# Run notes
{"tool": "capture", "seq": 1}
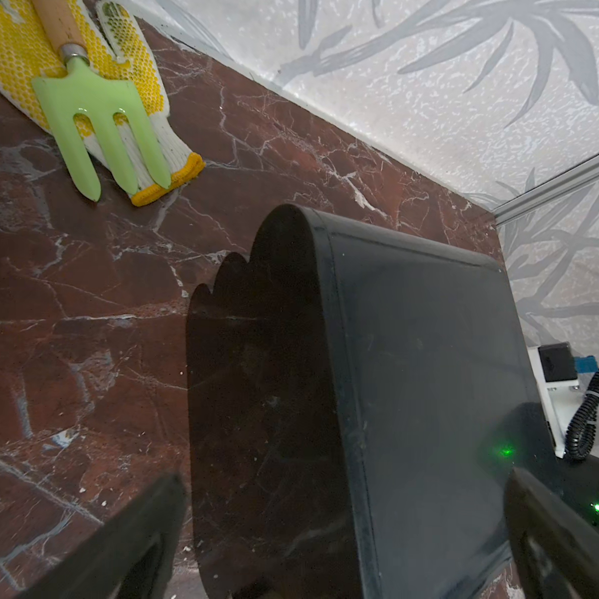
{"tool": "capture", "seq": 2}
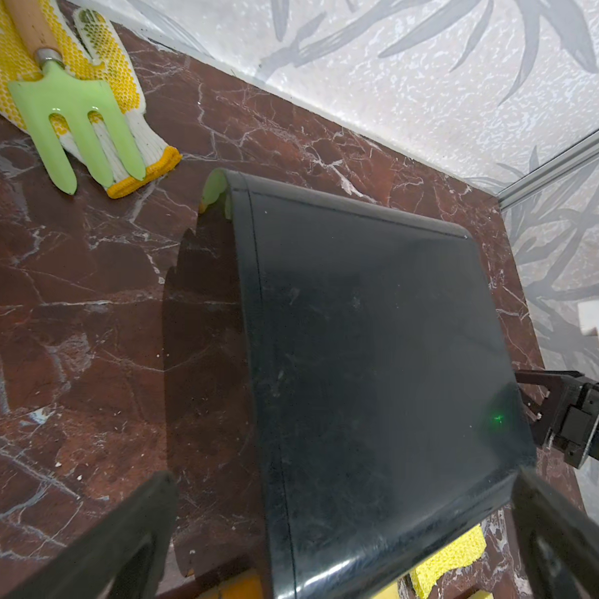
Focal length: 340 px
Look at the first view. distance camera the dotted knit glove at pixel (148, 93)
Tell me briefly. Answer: Looks like 30.5 cm.
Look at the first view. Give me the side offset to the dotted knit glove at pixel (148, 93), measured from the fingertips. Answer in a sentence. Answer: My estimate is 17.6 cm left.
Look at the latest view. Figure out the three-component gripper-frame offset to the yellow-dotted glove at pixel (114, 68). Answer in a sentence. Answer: That's 21.3 cm left, 12.6 cm up and 31.0 cm forward.
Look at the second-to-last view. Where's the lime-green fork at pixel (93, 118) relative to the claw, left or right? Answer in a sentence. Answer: For the lime-green fork at pixel (93, 118), it's left.
